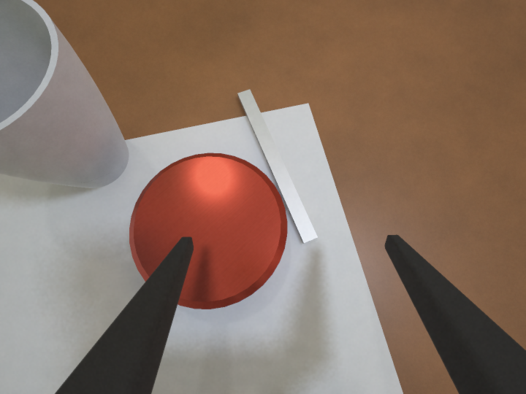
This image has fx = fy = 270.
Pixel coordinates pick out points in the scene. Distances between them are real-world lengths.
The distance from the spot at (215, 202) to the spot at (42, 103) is 82 mm.
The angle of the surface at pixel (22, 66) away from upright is 8°.
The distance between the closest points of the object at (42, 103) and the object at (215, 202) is 28 mm.
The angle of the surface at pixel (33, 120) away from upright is 3°.
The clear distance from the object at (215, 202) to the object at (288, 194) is 6 mm.
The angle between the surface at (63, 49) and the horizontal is 87°.
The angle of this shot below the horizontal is 75°.
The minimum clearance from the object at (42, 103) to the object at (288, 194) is 83 mm.
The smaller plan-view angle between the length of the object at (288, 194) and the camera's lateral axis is 68°.
